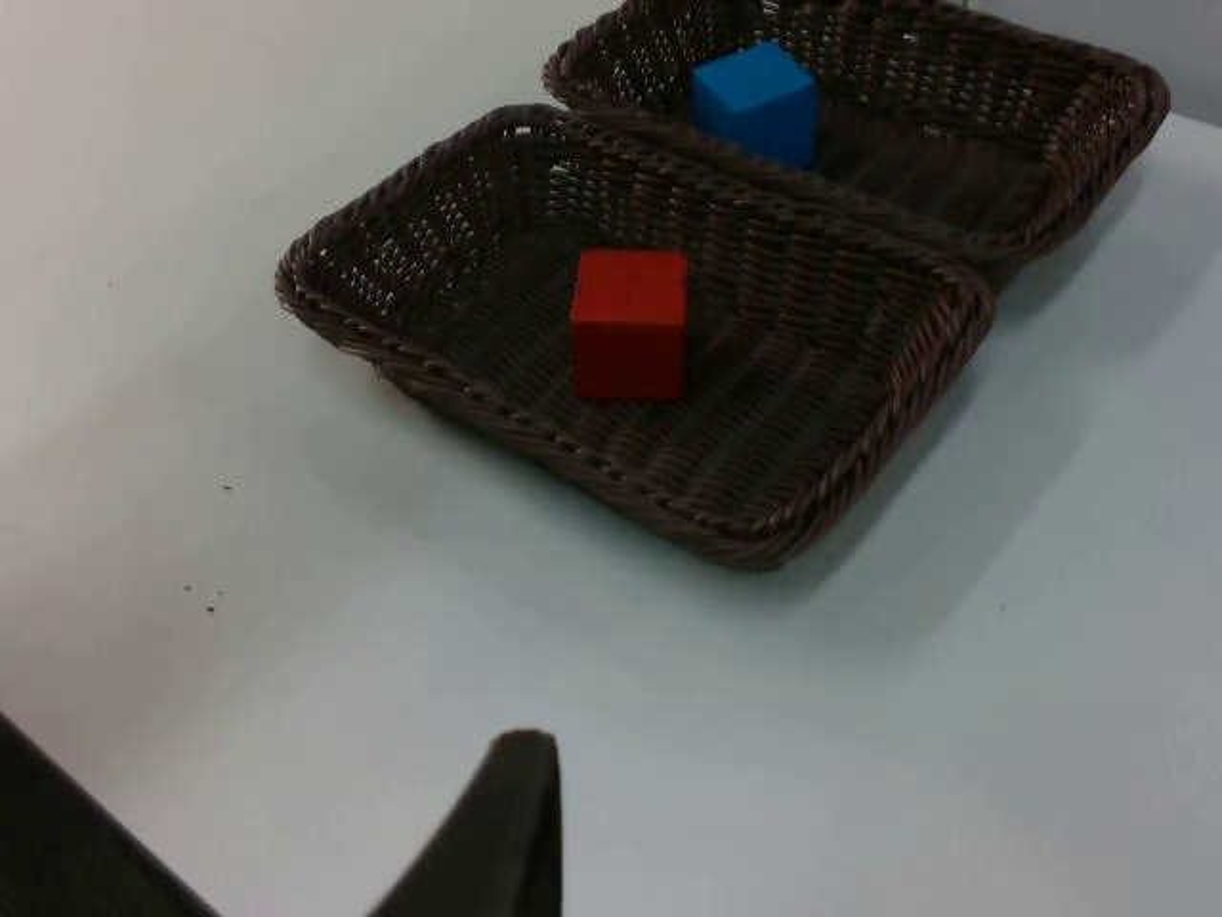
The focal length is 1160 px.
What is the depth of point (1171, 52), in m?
0.710
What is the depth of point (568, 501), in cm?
51.9
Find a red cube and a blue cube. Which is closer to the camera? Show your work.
Red cube: pixel (631, 304), depth ≈ 51.0 cm
Blue cube: pixel (757, 96), depth ≈ 60.6 cm
Compare the depths: 51.0 < 60.6
Closer: red cube
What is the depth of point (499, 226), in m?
0.624
